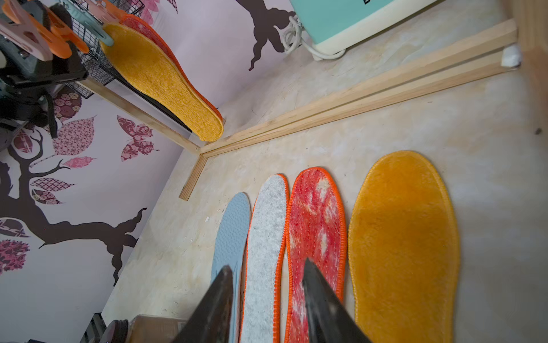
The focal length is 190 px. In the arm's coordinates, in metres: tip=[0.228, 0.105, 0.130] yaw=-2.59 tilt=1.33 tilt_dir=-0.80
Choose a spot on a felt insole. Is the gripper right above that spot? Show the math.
Felt insole: pixel (402, 231)
Going straight down, the gripper lands at: (360, 312)
Error right in the image ≈ 0.053 m
Error up in the image ≈ 0.047 m
Image right, in the arm's axes = (cos(yaw), sin(yaw)) = (cos(-2.59), sin(-2.59)) = (-0.852, -0.524)
Image up, in the arm's axes = (-sin(yaw), cos(yaw)) = (0.524, -0.852)
Move = error right * image right + error up * image up = 0.053 * (-0.852, -0.524) + 0.047 * (0.524, -0.852) = (-0.021, -0.068) m
Target = tip + move = (0.228, 0.105) + (-0.021, -0.068) = (0.207, 0.037) m
Distance to move = sqrt((-0.021)^2 + (-0.068)^2) = 0.071 m
Lined up (within 0.02 m)? 0.071 >= 0.02, so no
